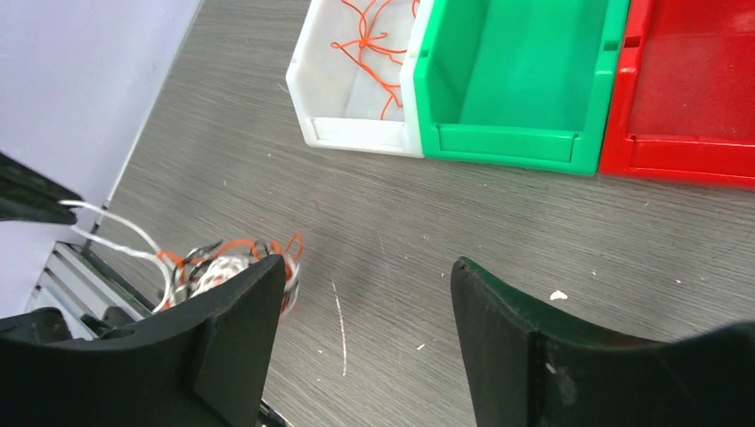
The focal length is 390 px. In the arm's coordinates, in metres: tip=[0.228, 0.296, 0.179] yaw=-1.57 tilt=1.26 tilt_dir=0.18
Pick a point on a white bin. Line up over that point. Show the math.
White bin: at (339, 98)
Where the gripper would land: (473, 306)
Gap right in the picture ≈ -0.106 m
Gap up in the picture ≈ 0.202 m
Picture right, in the arm's axes = (cos(yaw), sin(yaw)) = (cos(-1.57), sin(-1.57)) = (0.001, -1.000)
Picture up, in the arm's axes = (-sin(yaw), cos(yaw)) = (1.000, 0.001)
Move = gap right × picture right + gap up × picture up = -0.106 × (0.001, -1.000) + 0.202 × (1.000, 0.001) = (0.202, 0.106) m
New position = tip + move = (0.228, 0.296) + (0.202, 0.106) = (0.430, 0.402) m
Distance to move = √(0.202² + 0.106²) = 0.228 m
Lined up already (within 0.02 m)? 0.228 ≥ 0.02, so no
